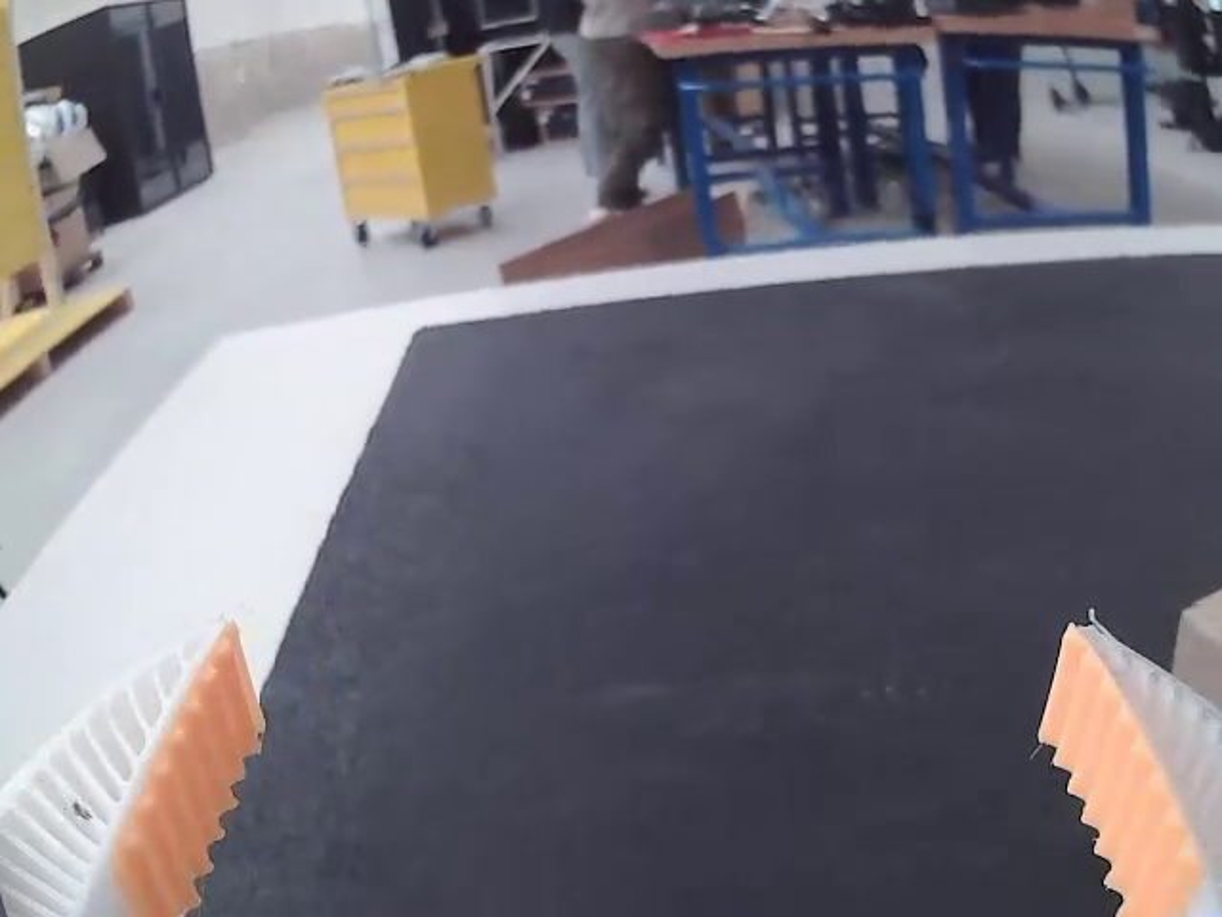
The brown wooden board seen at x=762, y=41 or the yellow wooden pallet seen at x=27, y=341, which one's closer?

brown wooden board

